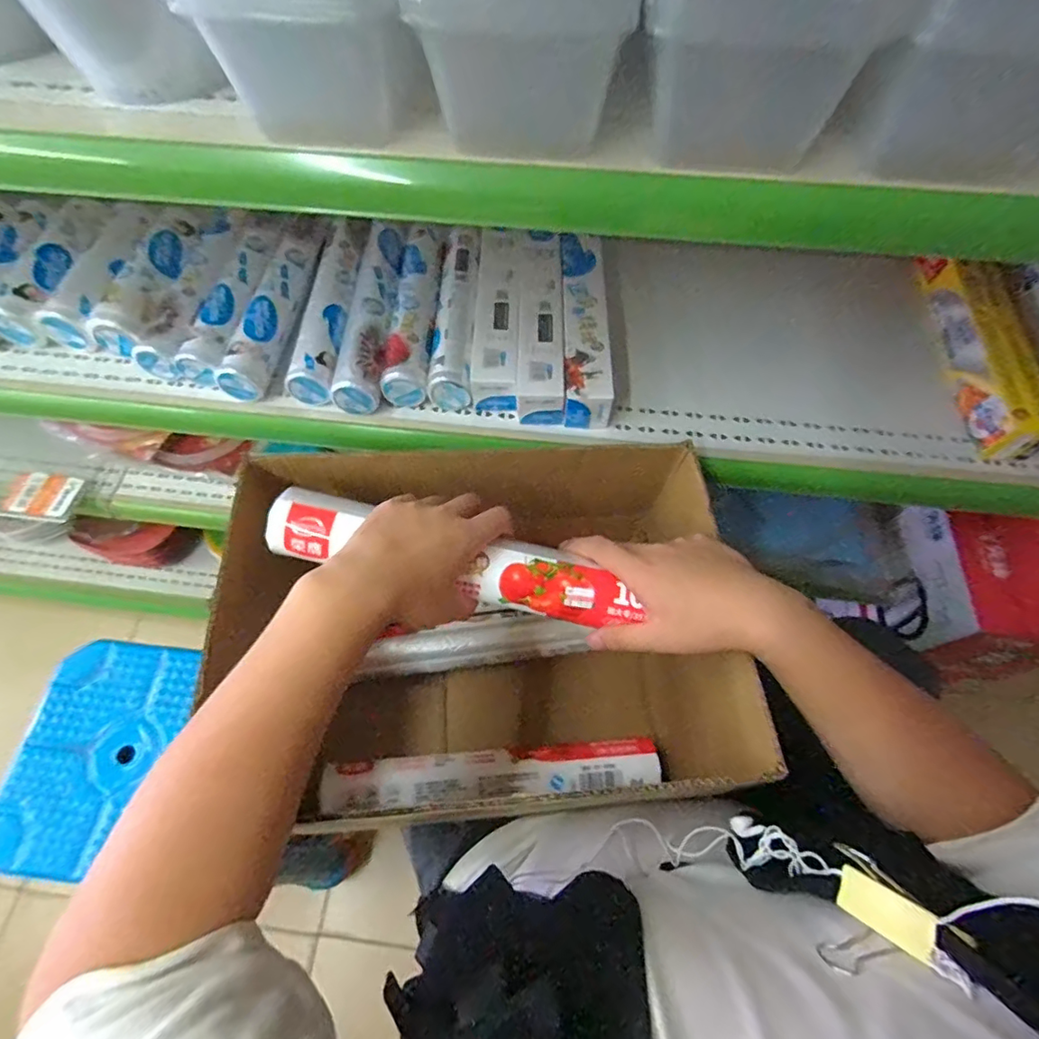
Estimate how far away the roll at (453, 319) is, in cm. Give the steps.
Opposite edges: (459, 227), (447, 411)
Actual size ≈ 21.1 cm
Apparent size = sqrt((459 - 447)^2 + (411 - 227)^2) = 184 px
Focal length ≈ 540 px
Depth = focal length * actual size / apparent size = 540 * 21.1 / 184 = 61.9 cm
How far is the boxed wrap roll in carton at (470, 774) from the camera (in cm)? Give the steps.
Opposite edges: (319, 791), (661, 763)
Actual size ≈ 36.4 cm
Apparent size = sqrt((661 - 319)^2 + (791 - 763)^2) = 343 px
Depth = focal length * actual size / apparent size = 540 * 36.4 / 343 = 57.3 cm
